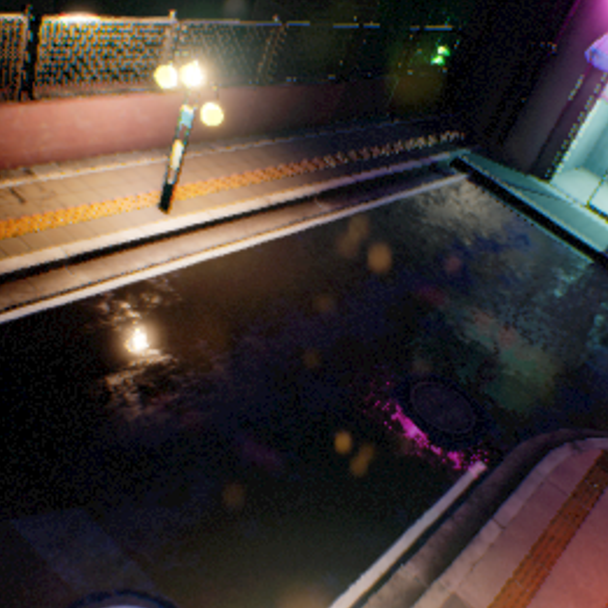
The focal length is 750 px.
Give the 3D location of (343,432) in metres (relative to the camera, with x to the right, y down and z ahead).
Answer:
(0.53, 1.67, 9.45)

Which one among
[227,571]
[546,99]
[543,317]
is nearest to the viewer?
[227,571]

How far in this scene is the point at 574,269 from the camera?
16158mm

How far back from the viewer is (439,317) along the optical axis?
41.1 ft

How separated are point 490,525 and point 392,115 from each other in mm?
12829

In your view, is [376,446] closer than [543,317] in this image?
Yes

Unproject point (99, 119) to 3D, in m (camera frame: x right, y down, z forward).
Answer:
(-3.08, -2.76, 11.94)

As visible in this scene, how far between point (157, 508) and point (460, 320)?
6848mm

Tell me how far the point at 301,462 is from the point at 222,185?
6.03 metres

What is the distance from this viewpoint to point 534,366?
1231 centimetres

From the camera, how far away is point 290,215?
44.6 ft

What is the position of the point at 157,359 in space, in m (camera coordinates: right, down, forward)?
(-1.79, 0.73, 9.41)

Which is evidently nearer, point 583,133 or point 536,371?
point 536,371

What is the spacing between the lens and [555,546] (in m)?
8.69

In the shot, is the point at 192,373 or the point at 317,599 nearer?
the point at 317,599

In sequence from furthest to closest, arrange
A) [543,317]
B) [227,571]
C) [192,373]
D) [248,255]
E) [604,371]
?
1. [543,317]
2. [604,371]
3. [248,255]
4. [192,373]
5. [227,571]

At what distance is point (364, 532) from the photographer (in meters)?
8.22

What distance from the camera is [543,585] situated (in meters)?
8.14

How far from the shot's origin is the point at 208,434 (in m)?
8.67

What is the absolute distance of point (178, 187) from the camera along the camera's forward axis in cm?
1257

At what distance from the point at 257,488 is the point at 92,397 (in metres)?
2.14

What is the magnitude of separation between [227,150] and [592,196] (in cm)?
988

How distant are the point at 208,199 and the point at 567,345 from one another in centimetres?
686
